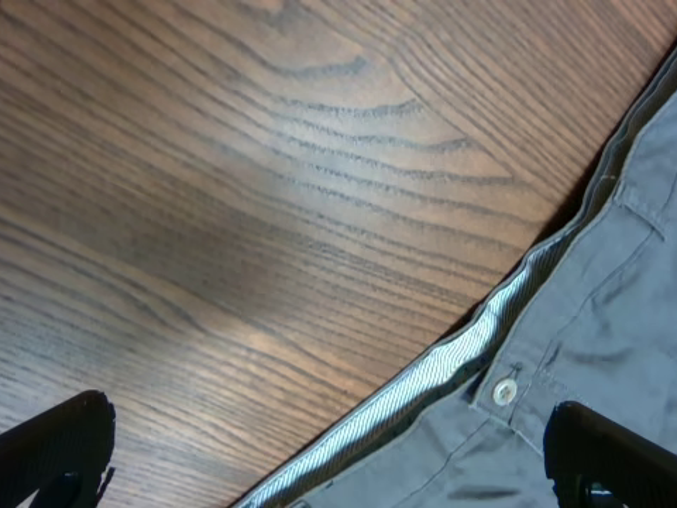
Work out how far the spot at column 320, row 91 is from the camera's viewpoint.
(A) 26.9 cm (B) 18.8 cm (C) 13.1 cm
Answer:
B
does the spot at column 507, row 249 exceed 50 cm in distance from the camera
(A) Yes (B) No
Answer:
B
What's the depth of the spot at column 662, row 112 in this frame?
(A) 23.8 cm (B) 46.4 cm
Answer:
A
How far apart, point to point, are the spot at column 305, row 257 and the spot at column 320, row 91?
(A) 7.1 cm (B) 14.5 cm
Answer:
A
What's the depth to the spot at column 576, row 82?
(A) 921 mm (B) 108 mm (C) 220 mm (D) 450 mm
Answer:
C
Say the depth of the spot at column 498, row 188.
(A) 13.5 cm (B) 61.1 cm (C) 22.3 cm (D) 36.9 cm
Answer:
C
